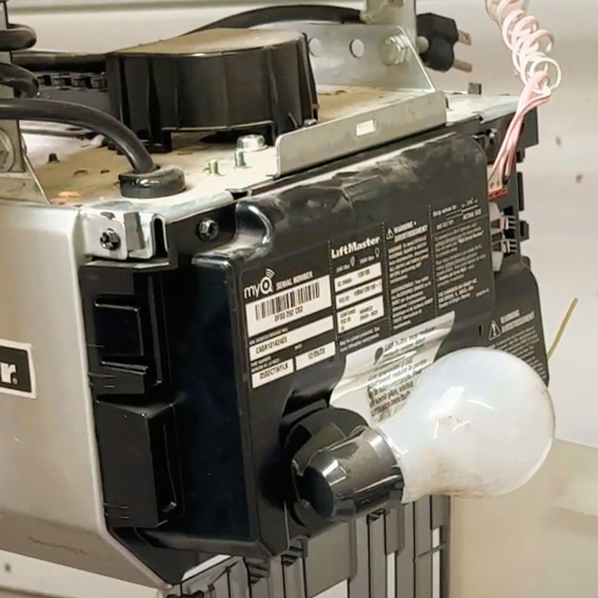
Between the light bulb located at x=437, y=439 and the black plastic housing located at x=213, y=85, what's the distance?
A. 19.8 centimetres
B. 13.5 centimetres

A. 19.8 centimetres

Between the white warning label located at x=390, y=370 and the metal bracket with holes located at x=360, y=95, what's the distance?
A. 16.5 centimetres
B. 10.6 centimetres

A. 16.5 centimetres

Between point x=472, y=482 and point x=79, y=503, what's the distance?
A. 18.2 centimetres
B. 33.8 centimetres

A. 18.2 centimetres

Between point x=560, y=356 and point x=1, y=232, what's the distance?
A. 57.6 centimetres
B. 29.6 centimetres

A. 57.6 centimetres

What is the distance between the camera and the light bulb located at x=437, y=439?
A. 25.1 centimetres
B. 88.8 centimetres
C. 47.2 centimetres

B. 88.8 centimetres

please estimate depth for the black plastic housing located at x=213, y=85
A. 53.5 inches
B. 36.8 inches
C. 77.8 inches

B. 36.8 inches

